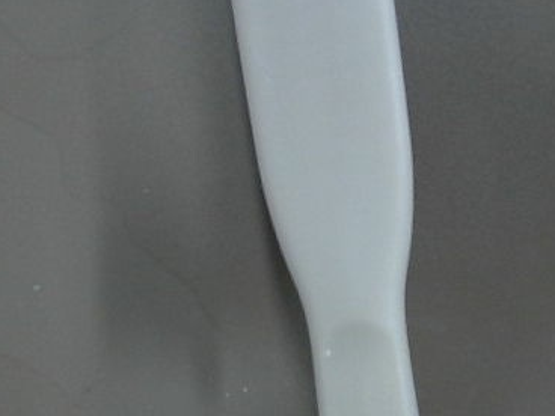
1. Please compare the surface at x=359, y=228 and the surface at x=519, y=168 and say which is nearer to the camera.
the surface at x=359, y=228
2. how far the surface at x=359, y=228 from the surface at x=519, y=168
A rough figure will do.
3 in
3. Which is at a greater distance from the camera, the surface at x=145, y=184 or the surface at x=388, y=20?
the surface at x=145, y=184
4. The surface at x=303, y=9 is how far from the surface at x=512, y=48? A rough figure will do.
3 in
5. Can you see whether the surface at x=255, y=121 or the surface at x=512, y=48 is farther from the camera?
the surface at x=512, y=48
